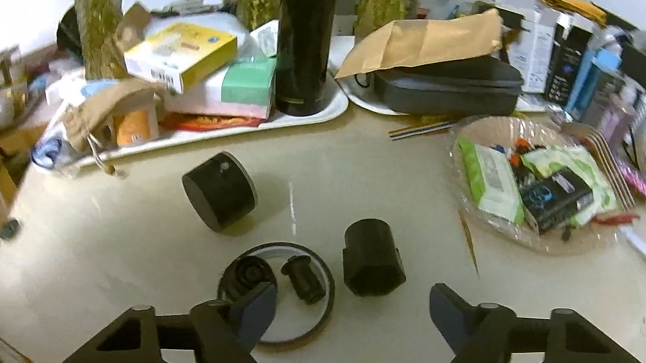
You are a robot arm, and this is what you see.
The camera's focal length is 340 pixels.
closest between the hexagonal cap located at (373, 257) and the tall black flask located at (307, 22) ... the hexagonal cap
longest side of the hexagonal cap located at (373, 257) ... 2 in
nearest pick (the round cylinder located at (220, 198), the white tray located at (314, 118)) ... the round cylinder
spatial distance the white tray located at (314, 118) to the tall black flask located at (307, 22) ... 5 in
